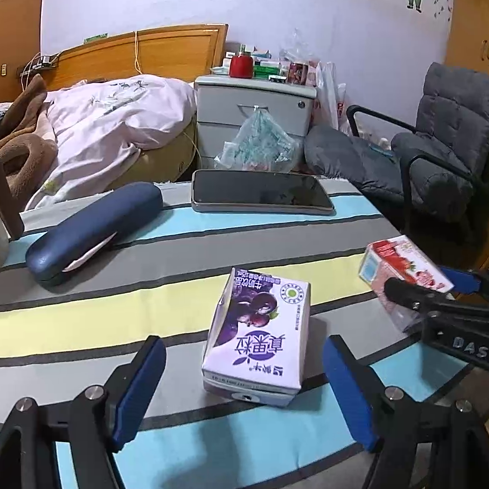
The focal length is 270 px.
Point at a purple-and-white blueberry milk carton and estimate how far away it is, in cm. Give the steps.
Pixel: (257, 336)
Opposite edges: (211, 329), (306, 347)
Span in pixels = √((306 − 211)² + (347 − 329)²) = 97 px
Actual span ≈ 5.0 cm
Depth = focal length × actual span ÷ span in pixels = 270 × 5.0 ÷ 97 = 13.9 cm
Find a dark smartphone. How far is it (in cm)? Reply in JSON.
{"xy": [261, 190], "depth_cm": 28.8}
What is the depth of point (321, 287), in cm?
20.7
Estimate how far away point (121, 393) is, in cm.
7.2
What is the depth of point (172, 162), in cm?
78.3
